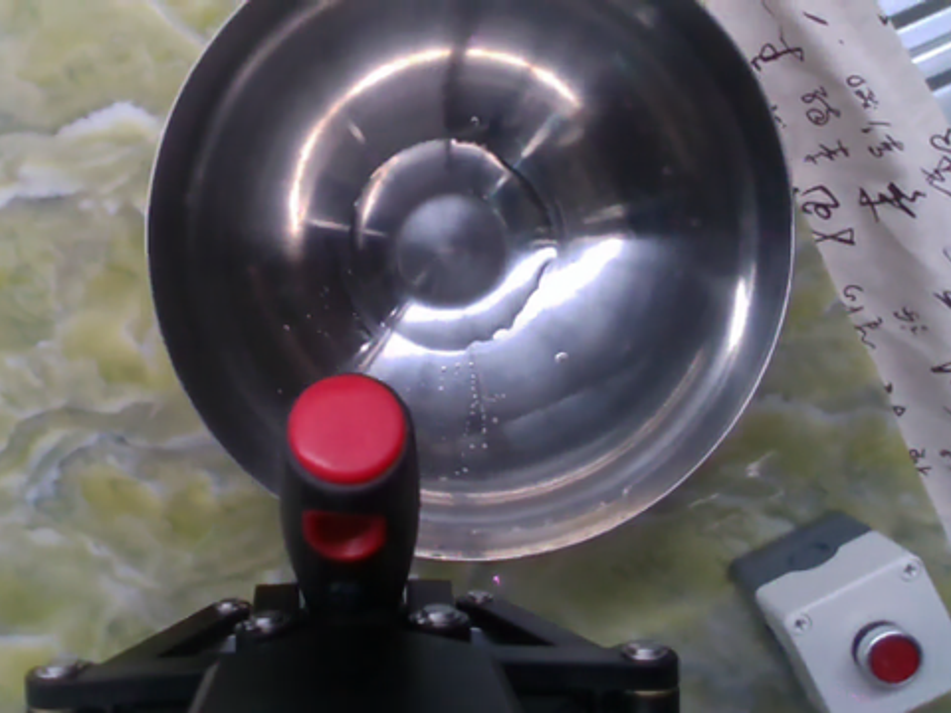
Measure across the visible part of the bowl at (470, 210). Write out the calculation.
True span ≈ 27.5 cm
Edges: (153, 280), (789, 280)
Span in pixels = 789 − 153 = 636 px
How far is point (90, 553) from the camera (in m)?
0.544
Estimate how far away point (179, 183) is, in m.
0.400
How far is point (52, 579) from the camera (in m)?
0.547
